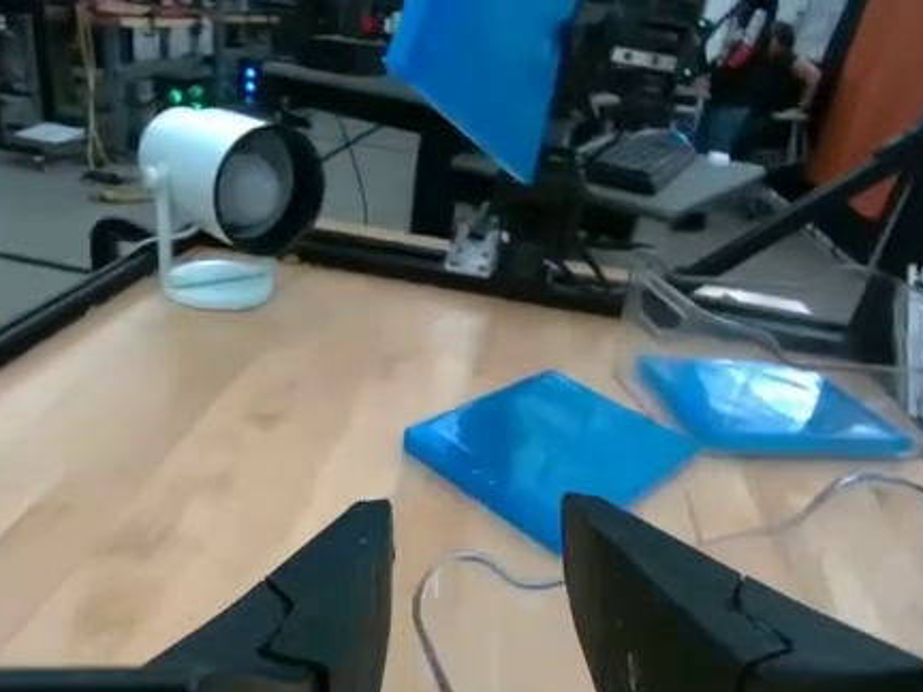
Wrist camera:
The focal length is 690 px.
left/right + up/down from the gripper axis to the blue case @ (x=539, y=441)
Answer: Right by 7.9 cm, down by 14.2 cm
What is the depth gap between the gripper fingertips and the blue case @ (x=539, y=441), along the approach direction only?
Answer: 34.6 cm
